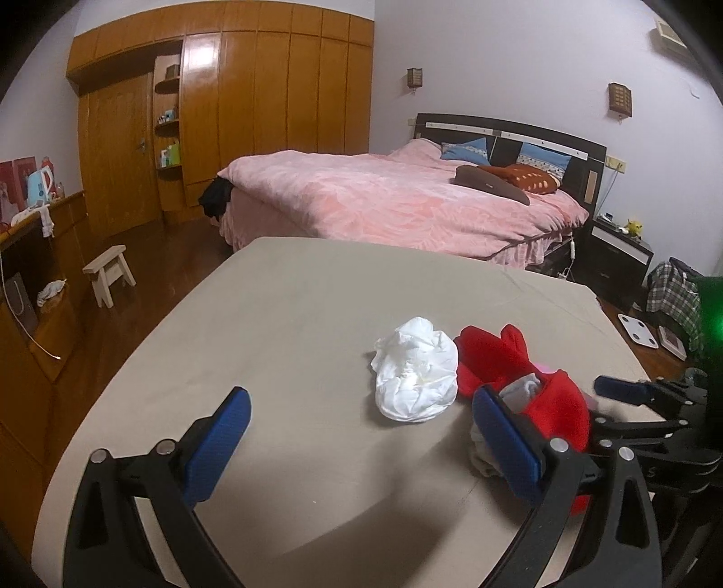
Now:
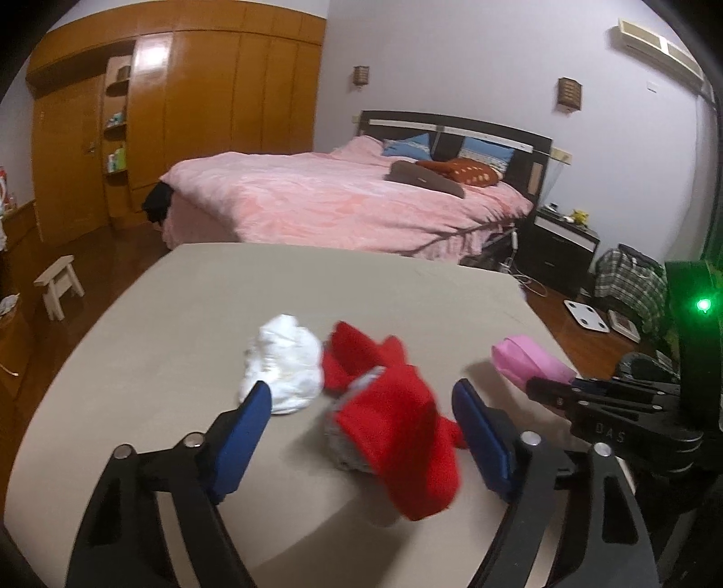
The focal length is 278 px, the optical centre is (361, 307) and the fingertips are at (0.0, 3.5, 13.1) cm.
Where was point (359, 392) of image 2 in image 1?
[532, 397]
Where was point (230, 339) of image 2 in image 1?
[336, 341]
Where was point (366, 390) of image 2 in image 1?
[536, 396]
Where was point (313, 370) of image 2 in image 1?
[453, 376]
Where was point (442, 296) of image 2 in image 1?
[537, 305]
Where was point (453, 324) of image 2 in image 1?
[551, 333]
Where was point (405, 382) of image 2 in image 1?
[567, 388]
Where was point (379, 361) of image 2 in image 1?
[527, 367]
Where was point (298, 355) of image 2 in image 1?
[439, 361]
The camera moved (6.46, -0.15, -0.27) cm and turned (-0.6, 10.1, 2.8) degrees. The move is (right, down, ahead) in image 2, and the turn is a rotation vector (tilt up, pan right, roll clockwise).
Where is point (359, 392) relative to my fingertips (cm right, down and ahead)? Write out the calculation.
In image 1: (532, 397)
Lens distortion: too large to triangulate
Estimated depth ≈ 12.7 cm
Right of the camera = (x - centre x) * depth / focal length = (359 - 361) * 12.7 / 278 = -0.1 cm
Down from the camera = (y - centre y) * depth / focal length = (392 - 307) * 12.7 / 278 = 3.9 cm
From the fingertips = (right, down, depth) - fingertips = (-0.1, 3.9, 12.7) - (0.0, 3.5, 13.1) = (-0.1, 0.4, -0.4) cm
Is that point where the fingertips would close? yes
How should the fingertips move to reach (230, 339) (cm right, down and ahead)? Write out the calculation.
In image 1: (336, 341)
Lens distortion: too large to triangulate
Estimated depth ≈ 23.5 cm
Right of the camera ≈ -12.1 cm
Down from the camera ≈ 2.9 cm
From the fingertips = (right, down, depth) - fingertips = (-12.1, 2.9, 23.5) - (0.0, 3.5, 13.1) = (-12.1, -0.6, 10.4) cm
Is that point where the fingertips would close? no
